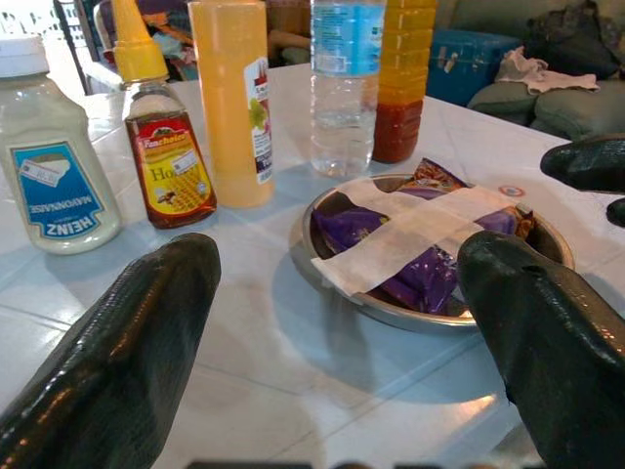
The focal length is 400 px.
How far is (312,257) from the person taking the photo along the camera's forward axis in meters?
0.233

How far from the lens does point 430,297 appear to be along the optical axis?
0.701 ft

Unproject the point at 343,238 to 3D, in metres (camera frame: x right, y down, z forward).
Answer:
(0.018, 0.004, 0.251)

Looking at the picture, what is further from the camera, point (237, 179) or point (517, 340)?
point (237, 179)

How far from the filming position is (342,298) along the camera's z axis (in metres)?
0.251

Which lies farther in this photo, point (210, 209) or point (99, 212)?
point (210, 209)

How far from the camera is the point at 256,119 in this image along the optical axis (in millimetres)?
307

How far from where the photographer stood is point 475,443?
178 mm

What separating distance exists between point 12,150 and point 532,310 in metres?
0.294

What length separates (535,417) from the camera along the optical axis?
0.231ft

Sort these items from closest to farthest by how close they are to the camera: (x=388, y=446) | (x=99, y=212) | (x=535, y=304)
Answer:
1. (x=535, y=304)
2. (x=388, y=446)
3. (x=99, y=212)

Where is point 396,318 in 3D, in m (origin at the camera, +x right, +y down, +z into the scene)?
(0.042, 0.044, 0.201)

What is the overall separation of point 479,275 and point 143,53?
263 mm

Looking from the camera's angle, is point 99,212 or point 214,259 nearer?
point 214,259

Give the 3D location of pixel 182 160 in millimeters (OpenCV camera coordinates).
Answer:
(-101, -54, 296)

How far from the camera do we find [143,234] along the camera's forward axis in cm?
31.2

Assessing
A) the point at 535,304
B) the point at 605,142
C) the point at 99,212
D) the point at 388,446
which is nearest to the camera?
the point at 535,304

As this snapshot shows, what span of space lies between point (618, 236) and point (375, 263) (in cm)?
23.0

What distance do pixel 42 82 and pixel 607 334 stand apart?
0.303 m

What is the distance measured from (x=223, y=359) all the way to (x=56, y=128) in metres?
0.183

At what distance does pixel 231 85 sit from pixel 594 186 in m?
0.240

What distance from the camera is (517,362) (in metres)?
0.075

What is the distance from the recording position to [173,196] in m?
0.302
